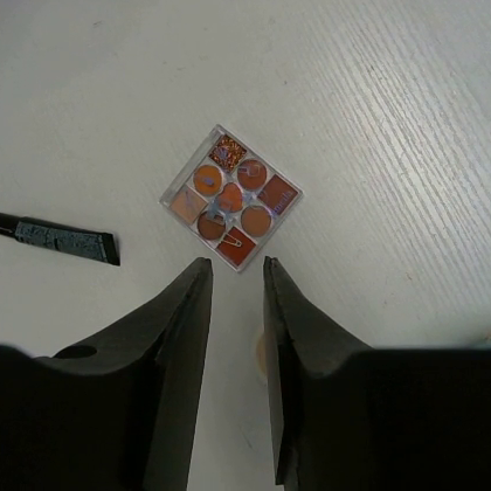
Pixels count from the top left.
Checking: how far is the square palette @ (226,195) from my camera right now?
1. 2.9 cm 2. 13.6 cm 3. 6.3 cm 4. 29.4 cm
4

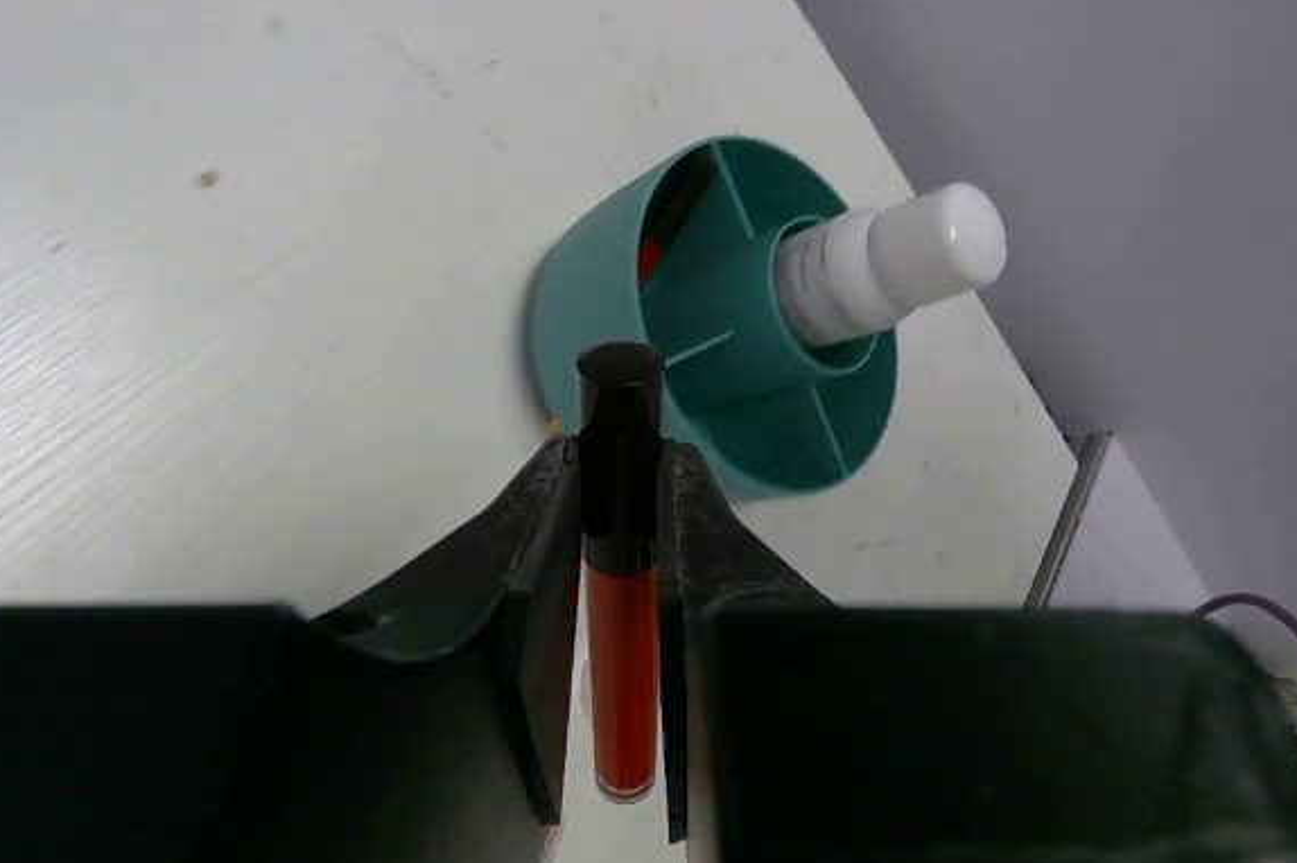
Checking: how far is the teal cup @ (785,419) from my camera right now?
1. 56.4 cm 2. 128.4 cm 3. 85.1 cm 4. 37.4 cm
4

